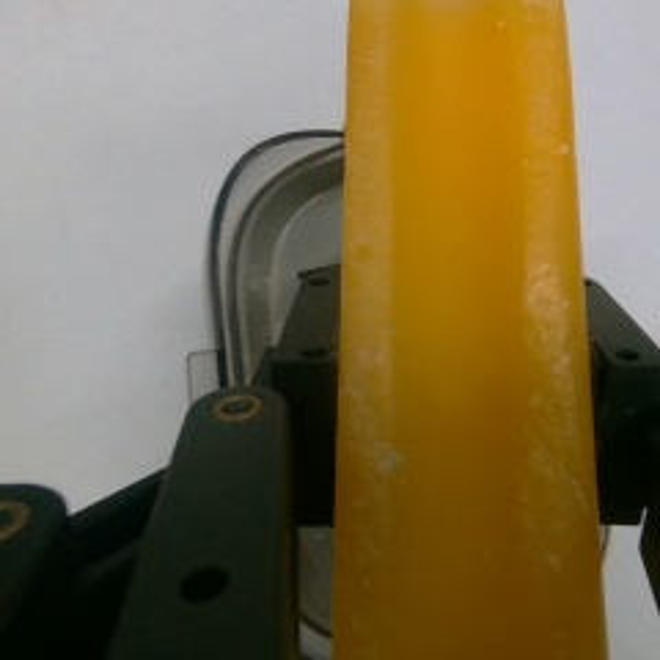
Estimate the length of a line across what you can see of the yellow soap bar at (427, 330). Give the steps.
True size ≈ 3.1 cm
Opposite edges: (342, 330), (584, 330)
Size in the image = 584 - 342 = 242 px
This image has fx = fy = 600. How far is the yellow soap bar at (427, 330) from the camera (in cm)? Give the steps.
Depth = focal length × true size / size in the image = 600 × 3.1 / 242 = 7.7 cm
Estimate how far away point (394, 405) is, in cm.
7.4
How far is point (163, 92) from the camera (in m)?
0.192
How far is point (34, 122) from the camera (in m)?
0.188
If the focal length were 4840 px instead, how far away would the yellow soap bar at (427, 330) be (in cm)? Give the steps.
Depth = focal length × true size / size in the image = 4840 × 3.1 / 242 = 62.0 cm
